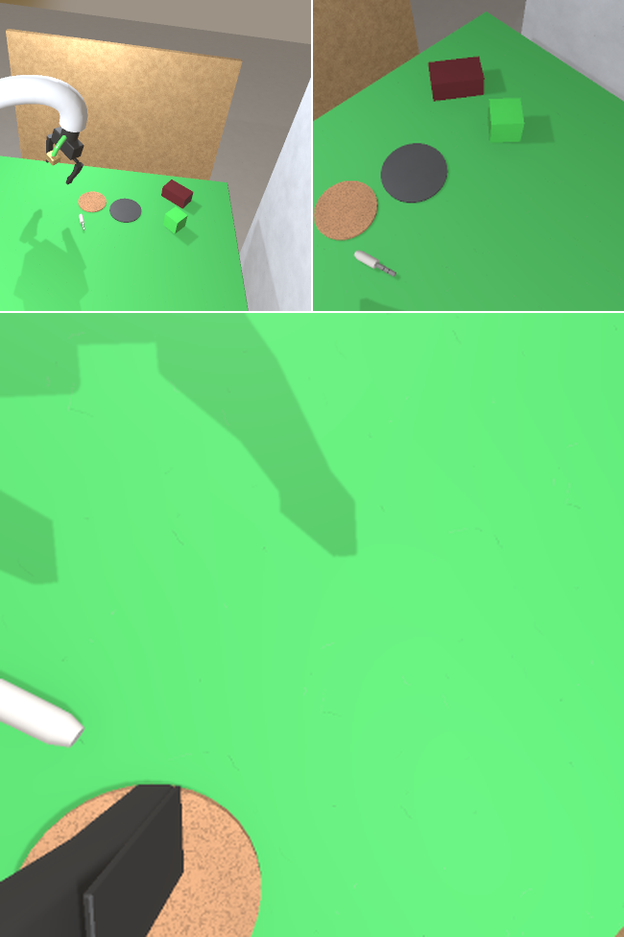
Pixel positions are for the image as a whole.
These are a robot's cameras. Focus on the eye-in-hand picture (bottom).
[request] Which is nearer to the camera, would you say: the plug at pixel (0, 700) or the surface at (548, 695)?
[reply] the plug at pixel (0, 700)
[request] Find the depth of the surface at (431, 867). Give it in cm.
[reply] about 21.5 centimetres
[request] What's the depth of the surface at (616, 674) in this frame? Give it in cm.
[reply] about 22.4 centimetres
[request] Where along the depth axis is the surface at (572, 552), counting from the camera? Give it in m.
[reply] about 0.221 metres
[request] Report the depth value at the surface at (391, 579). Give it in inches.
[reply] about 8.3 inches
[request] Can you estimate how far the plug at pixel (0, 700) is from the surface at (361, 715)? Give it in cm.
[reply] about 13.4 centimetres
